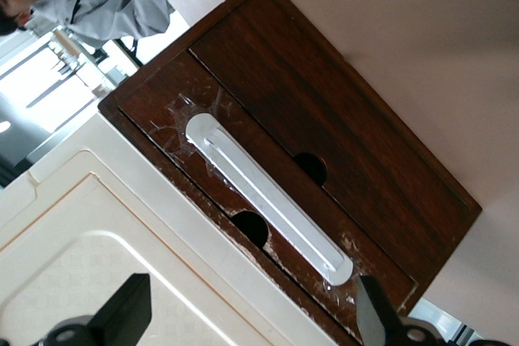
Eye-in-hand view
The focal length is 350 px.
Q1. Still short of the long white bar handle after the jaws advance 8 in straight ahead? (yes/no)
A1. No

